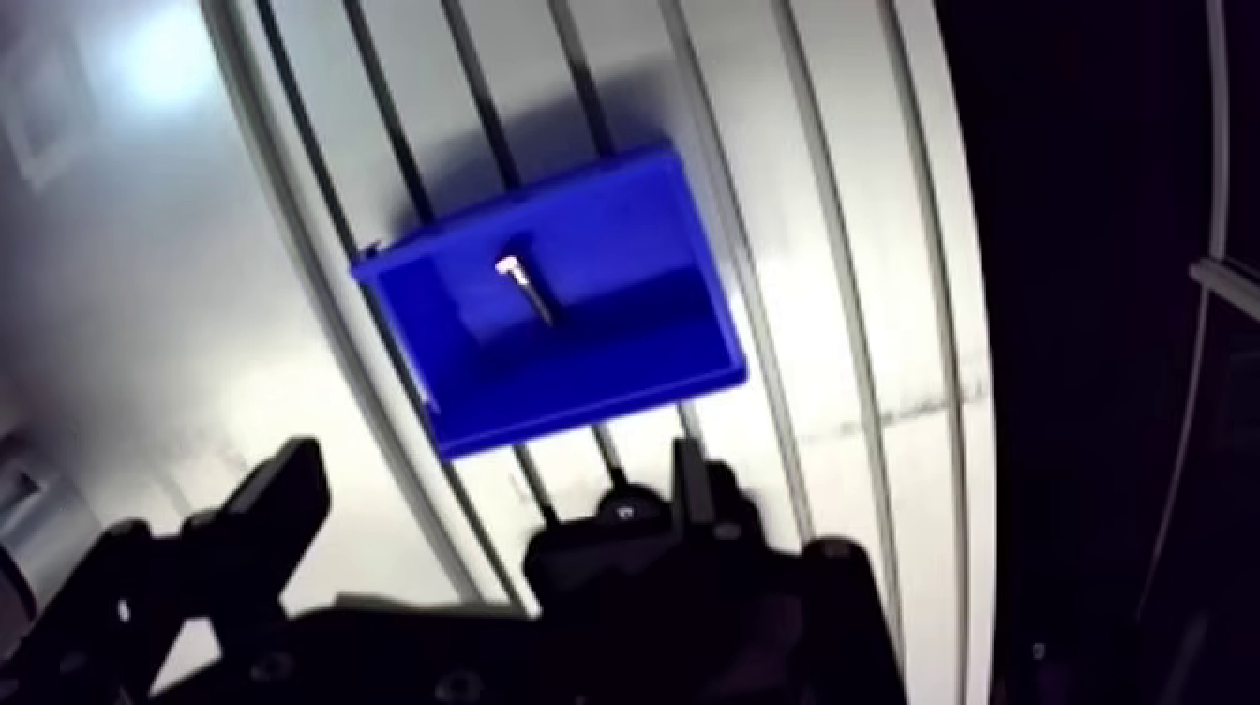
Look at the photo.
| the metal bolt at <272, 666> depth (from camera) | 81 mm |
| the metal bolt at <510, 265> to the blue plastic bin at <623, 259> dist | 56 mm |
